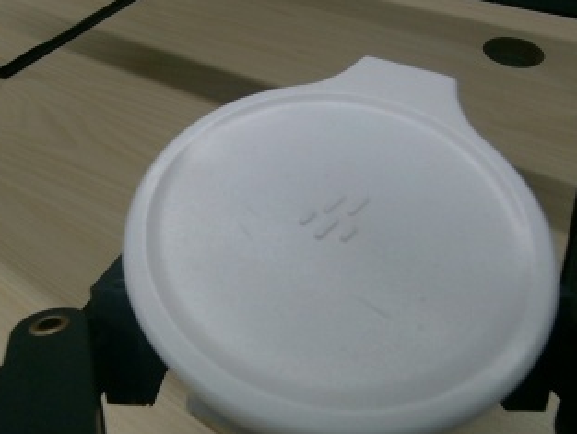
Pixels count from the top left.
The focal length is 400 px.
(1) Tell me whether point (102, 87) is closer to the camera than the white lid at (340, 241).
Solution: No.
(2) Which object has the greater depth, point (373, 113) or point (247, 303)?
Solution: Point (373, 113).
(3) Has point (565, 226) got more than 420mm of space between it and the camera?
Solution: No.
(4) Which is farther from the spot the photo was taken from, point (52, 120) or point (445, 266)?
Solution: Point (52, 120).
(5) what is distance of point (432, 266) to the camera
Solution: ~72mm.
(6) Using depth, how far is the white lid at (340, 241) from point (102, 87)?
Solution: ~322mm.
